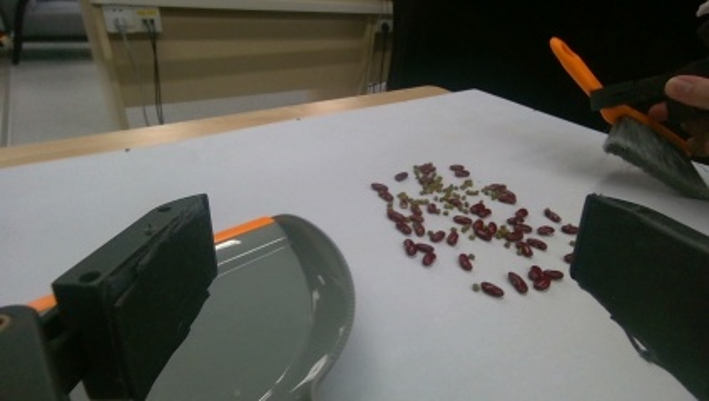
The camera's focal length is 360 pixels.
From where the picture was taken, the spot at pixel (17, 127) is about 182.7 cm away.
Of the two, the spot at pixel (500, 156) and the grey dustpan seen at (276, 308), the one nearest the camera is the grey dustpan seen at (276, 308).
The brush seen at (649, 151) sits 37.6 cm from the camera.
